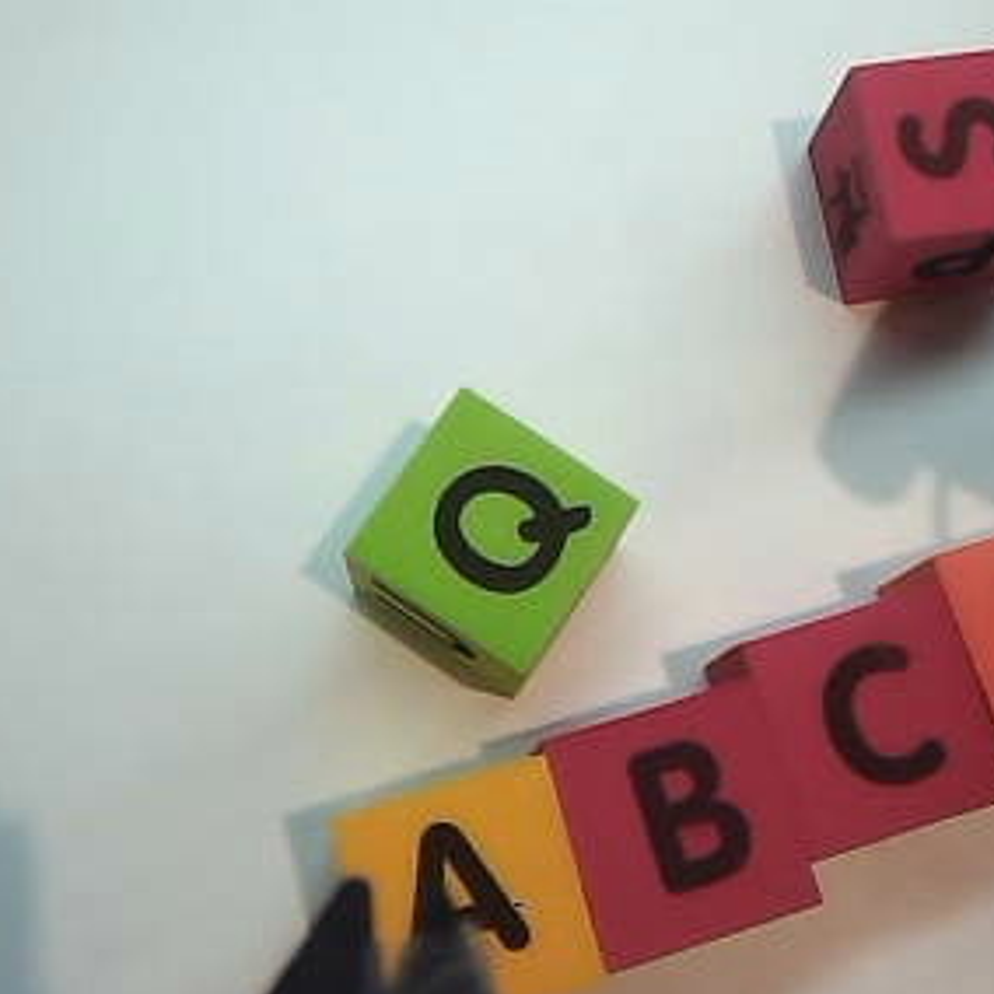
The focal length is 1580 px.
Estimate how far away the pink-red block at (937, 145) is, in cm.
43.2
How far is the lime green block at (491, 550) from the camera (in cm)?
37.1
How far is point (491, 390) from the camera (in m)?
0.434
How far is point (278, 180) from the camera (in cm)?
44.9
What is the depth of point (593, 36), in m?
0.471
